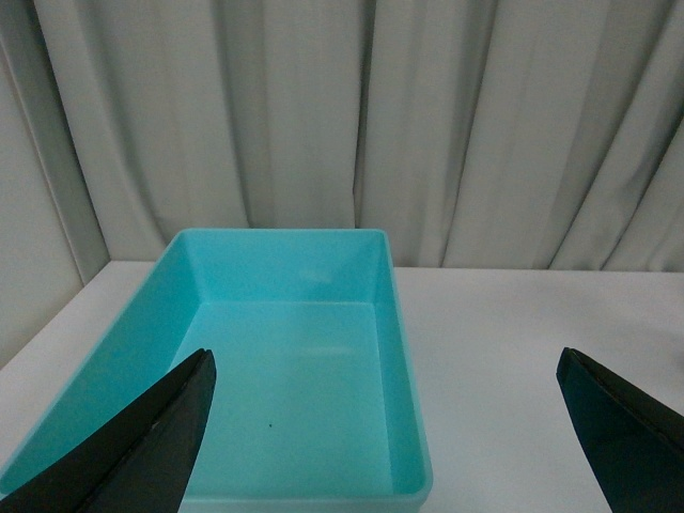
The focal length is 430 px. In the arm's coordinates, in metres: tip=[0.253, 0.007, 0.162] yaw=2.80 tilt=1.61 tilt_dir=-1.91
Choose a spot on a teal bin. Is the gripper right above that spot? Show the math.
Teal bin: pixel (314, 428)
Going straight down, the gripper lands: below the image
Offset right in the image: about -0.027 m
Offset up in the image: about 0.184 m
Image right, in the arm's axes = (cos(yaw), sin(yaw)) = (cos(2.80), sin(2.80)) = (-0.942, 0.335)
Image up, in the arm's axes = (-sin(yaw), cos(yaw)) = (-0.335, -0.942)
Move = offset right * image right + offset up * image up = -0.027 * (-0.942, 0.335) + 0.184 * (-0.335, -0.942) = (-0.036, -0.182) m
Target = tip + move = (0.253, 0.007) + (-0.036, -0.182) = (0.217, -0.175) m
Distance to move = sqrt((-0.036)^2 + (-0.182)^2) = 0.186 m
Lined up (within 0.02 m)? 0.186 >= 0.02, so no
